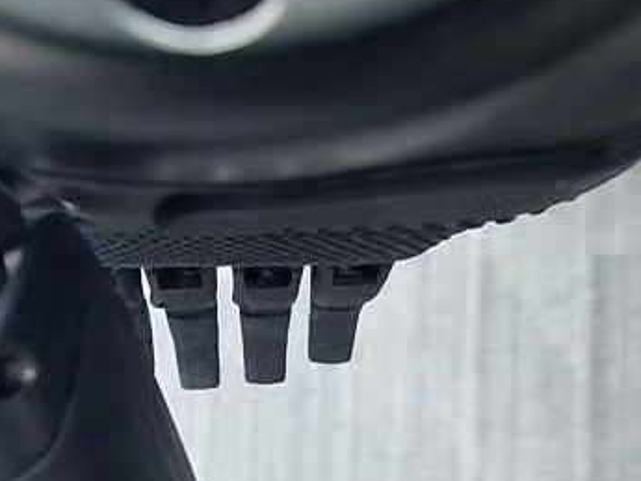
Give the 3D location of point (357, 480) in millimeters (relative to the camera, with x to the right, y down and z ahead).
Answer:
(47, 305, 702)

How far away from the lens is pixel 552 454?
0.607 m

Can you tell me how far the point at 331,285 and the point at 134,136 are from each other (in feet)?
0.353

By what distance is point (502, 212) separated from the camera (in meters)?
0.087

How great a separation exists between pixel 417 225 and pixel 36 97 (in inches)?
2.23

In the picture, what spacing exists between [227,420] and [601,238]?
0.531 m

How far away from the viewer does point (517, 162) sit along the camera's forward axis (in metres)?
0.071

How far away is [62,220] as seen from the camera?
59 mm

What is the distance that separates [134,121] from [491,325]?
2.145ft

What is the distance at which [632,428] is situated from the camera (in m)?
0.581

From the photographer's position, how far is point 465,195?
76 mm

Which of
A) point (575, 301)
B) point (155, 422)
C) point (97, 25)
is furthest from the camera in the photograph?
point (575, 301)

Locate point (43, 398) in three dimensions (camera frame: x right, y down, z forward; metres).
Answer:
(-0.028, 0.016, 0.052)

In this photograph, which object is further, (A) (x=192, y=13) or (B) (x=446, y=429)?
(B) (x=446, y=429)

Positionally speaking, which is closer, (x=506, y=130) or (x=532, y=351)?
(x=506, y=130)

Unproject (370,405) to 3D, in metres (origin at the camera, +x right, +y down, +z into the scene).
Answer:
(0.063, 0.210, 0.712)

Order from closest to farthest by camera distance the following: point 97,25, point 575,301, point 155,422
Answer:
point 97,25
point 155,422
point 575,301

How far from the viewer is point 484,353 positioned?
0.659 meters

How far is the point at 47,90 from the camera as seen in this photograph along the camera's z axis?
47mm

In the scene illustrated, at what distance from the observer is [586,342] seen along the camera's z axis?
0.615 meters

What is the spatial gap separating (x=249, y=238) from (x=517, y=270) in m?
0.616
